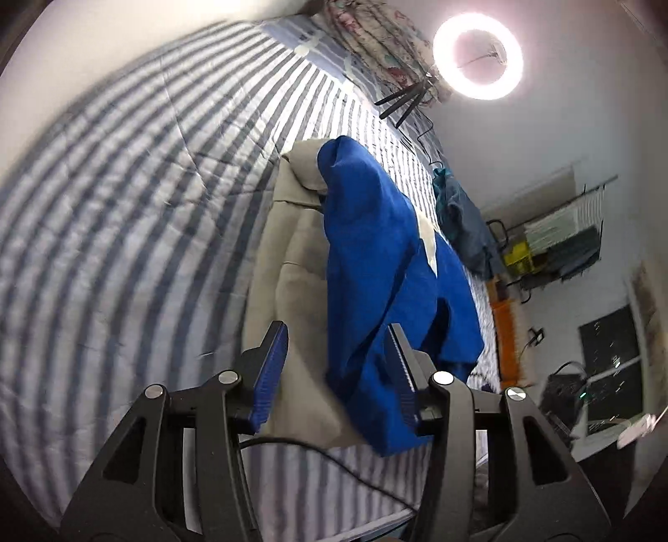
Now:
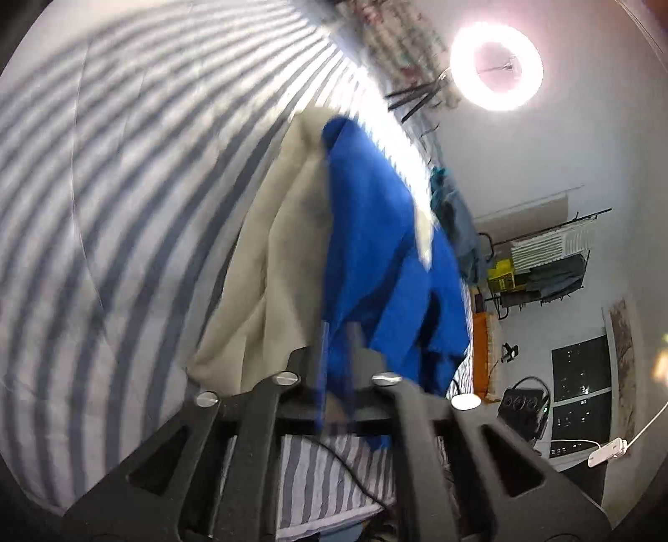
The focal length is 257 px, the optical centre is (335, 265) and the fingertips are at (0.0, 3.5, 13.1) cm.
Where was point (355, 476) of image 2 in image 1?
[371, 484]
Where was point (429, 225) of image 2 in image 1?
[432, 233]
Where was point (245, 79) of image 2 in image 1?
[229, 127]
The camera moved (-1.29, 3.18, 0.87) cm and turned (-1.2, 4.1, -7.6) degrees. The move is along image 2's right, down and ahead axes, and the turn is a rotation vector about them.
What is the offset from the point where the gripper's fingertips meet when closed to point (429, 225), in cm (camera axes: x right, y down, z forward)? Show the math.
In image 1: (432, 233)
Lens distortion: too large to triangulate
Depth by eye ≈ 29.3 cm
Right of the camera ≈ 11.3 cm
Down from the camera ≈ -4.8 cm
From the fingertips = (right, down, depth) - fingertips = (11.3, -4.8, 29.3) - (0.0, 3.5, 13.1) = (11.3, -8.3, 16.2) cm
Between the fingers? no
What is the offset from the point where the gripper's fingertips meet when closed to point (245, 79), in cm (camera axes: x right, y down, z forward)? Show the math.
In image 1: (229, 127)
Lens distortion: too large to triangulate
Depth by eye ≈ 20.3 cm
Right of the camera ≈ -9.3 cm
Down from the camera ≈ -19.3 cm
From the fingertips = (right, down, depth) - fingertips = (-9.3, -19.3, 20.3) - (0.0, 3.5, 13.1) = (-9.3, -22.8, 7.2) cm
Between the fingers? no
